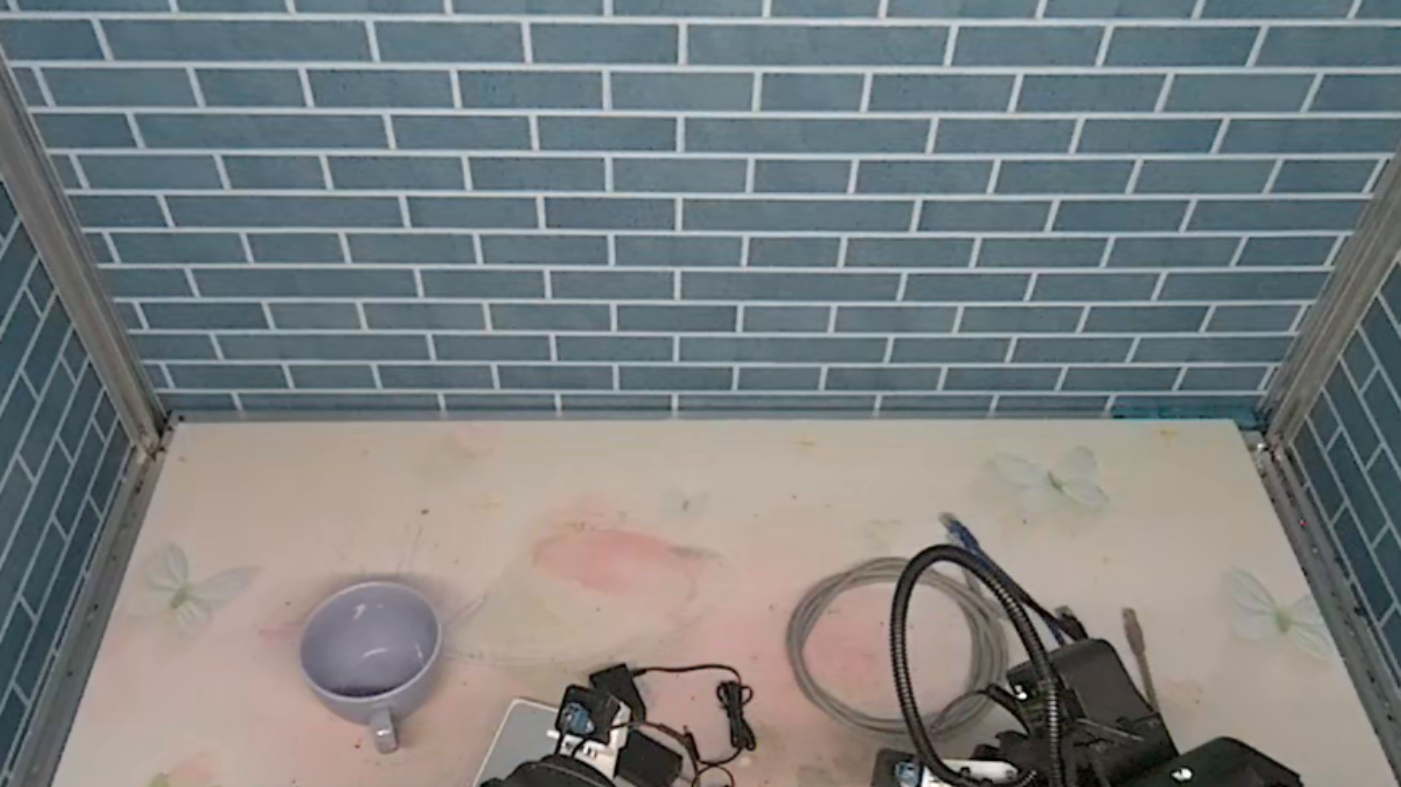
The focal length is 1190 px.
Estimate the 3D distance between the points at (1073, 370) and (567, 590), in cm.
57.9
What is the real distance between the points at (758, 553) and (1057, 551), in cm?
28.8
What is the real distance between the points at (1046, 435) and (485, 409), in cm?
59.3
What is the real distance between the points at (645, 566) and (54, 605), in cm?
54.8
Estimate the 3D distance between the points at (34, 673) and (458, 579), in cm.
38.8
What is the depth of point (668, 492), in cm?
118.4
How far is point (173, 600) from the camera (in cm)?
109.5
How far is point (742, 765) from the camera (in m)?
0.98
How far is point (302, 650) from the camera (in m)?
0.97
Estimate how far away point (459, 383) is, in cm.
125.1
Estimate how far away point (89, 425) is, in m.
1.19
